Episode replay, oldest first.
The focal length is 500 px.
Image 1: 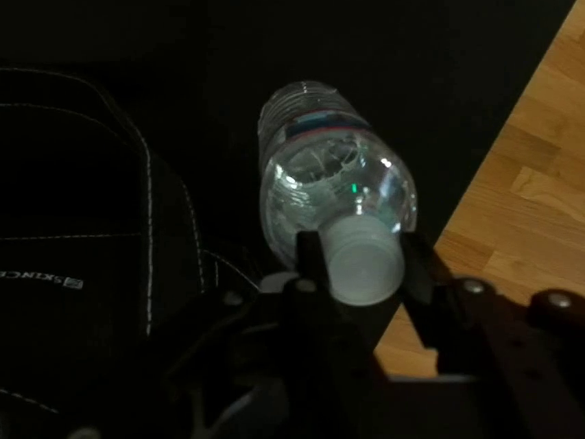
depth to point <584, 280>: 1085 millimeters
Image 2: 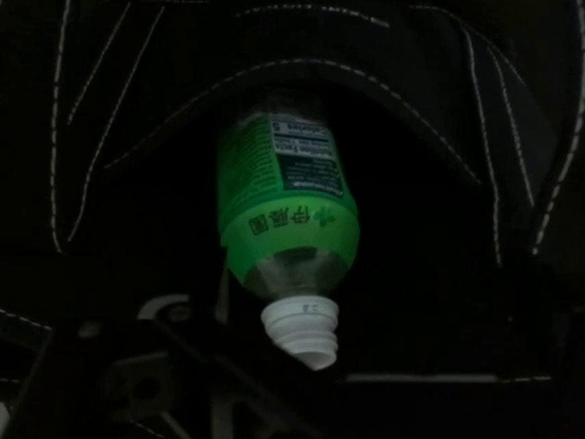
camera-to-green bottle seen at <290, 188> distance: 208 millimeters
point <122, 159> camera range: 224 millimeters
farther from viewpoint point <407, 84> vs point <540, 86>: Point <540, 86>
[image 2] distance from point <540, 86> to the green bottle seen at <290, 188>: 286 millimeters
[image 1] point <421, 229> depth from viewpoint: 446 millimeters
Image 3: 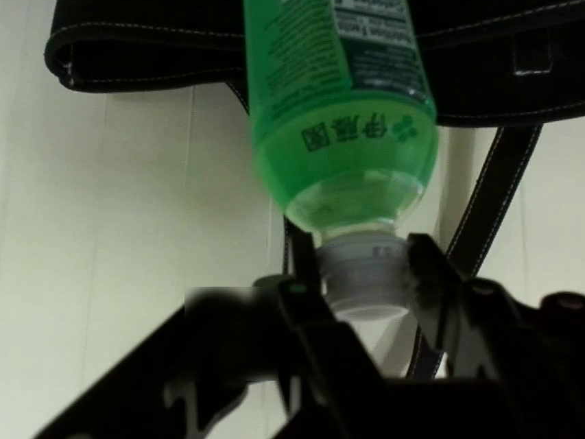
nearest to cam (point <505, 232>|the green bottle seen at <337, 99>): The green bottle seen at <337, 99>
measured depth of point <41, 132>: 452 millimeters
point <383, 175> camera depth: 156 millimeters
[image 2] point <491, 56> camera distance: 343 millimeters
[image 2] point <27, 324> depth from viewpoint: 179 millimeters
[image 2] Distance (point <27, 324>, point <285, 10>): 187 millimeters
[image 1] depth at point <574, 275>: 1076 millimeters
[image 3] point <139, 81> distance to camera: 360 millimeters
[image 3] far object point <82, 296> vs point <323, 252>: Point <82, 296>
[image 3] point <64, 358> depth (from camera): 430 millimeters
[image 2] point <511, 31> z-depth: 385 millimeters
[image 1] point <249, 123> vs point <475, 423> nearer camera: Point <475, 423>
